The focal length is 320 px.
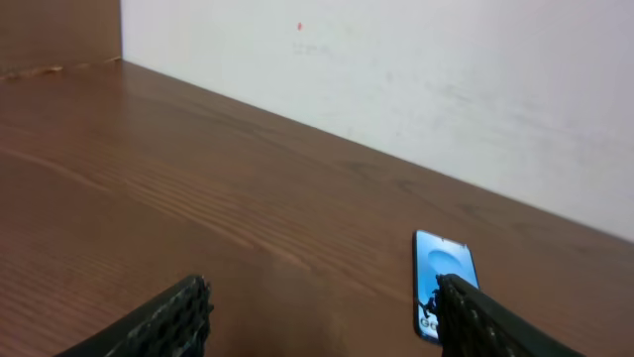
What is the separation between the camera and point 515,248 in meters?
0.462

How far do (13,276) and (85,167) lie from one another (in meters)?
0.151

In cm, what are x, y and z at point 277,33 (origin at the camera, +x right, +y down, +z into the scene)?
(-7.4, -25.6, 56.4)

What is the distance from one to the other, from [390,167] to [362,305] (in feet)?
1.037

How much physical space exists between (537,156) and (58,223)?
68.5 cm

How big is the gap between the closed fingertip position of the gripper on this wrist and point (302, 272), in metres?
0.230

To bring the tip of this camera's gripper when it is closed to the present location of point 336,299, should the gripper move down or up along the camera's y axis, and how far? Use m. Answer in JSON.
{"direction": "down", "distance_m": 0.079}

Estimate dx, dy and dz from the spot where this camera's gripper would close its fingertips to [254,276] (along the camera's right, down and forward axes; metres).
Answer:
(-0.060, 0.056, 0.203)

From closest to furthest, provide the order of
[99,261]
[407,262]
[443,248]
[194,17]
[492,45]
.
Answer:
[99,261] → [407,262] → [443,248] → [492,45] → [194,17]

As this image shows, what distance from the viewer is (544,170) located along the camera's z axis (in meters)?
0.574

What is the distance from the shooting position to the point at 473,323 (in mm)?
75

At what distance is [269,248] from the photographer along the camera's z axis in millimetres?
332

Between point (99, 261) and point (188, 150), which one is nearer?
point (99, 261)

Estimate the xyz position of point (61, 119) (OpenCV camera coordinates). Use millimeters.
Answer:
(-341, -79, 421)

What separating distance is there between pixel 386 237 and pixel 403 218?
5.9 cm

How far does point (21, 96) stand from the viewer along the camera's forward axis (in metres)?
0.440

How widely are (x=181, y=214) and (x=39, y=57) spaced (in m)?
0.408

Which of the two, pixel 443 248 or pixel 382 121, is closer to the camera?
pixel 443 248

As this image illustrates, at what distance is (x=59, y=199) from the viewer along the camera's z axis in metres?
0.310

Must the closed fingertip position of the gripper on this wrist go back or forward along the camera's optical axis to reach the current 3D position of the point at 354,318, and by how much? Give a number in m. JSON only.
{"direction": "forward", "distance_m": 0.193}

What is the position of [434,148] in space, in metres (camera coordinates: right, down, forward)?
(0.213, -0.057, 0.598)

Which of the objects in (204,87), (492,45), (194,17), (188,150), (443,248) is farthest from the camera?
(204,87)

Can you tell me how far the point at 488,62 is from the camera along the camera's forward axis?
20.26 inches

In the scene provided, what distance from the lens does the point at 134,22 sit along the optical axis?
24.05 inches

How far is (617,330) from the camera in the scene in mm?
373

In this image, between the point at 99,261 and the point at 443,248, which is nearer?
the point at 99,261

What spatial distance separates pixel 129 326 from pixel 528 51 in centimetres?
60.8
